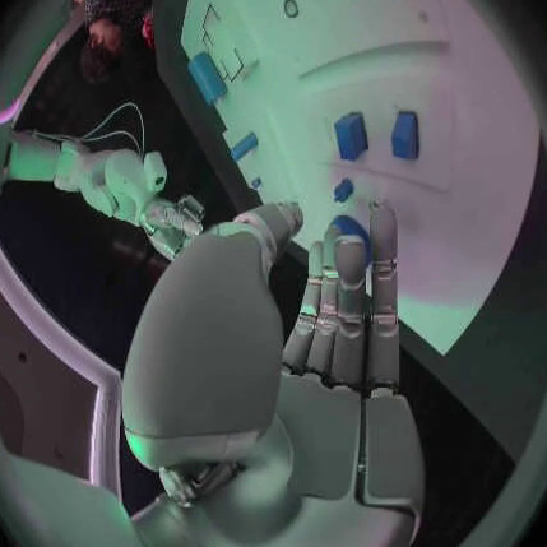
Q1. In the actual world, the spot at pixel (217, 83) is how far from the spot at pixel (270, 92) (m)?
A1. about 0.102 m

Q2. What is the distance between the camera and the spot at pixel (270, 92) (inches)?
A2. about 5.7 in

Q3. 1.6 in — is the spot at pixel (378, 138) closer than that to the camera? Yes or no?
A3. no

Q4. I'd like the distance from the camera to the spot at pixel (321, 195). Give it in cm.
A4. about 20.0 cm

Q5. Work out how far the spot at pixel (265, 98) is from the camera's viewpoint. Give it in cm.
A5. about 15.5 cm

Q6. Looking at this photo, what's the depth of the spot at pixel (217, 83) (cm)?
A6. about 17.8 cm

